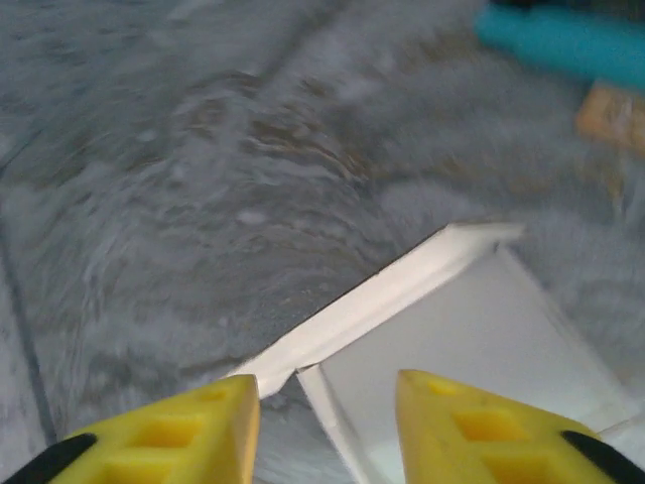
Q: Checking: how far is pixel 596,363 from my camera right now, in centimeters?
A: 26.6
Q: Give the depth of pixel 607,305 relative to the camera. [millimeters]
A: 262
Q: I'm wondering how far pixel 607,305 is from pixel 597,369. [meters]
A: 0.045
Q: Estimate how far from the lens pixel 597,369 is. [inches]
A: 10.5
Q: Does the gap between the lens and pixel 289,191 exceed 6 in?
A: yes
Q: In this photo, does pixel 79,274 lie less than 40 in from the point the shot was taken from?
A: yes
